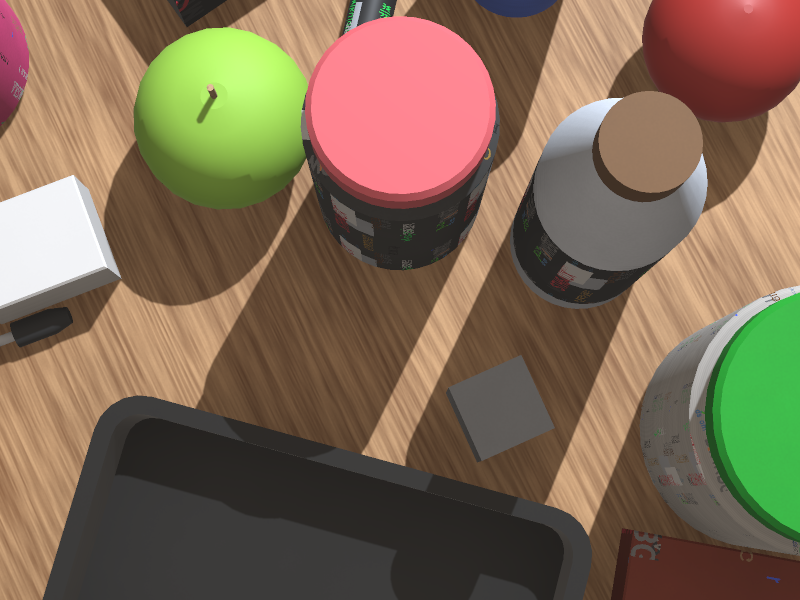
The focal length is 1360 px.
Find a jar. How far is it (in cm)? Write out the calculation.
Location: (400, 140)
Edges: (309, 167), (498, 116)
Apparent size = √((498 − 309)² + (167 − 116)²) = 196 px
Physical size ≈ 6.4 cm
Distance = focal length × physical size / apparent size = 1360 × 6.4 / 196 = 44.4 cm
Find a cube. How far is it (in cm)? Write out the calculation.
Location: (499, 408)
Edges: (461, 425), (537, 391)
Apparent size = √((537 − 461)² + (425 − 391)²) = 83 px
Physical size ≈ 3.1 cm
Distance = focal length × physical size / apparent size = 1360 × 3.1 / 83 = 50.8 cm
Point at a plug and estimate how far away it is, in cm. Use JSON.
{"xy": [37, 326], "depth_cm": 53.4}
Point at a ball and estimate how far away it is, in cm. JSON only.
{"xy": [724, 54], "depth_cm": 49.9}
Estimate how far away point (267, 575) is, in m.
0.53
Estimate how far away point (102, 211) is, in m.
0.55
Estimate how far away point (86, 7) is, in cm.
56.3
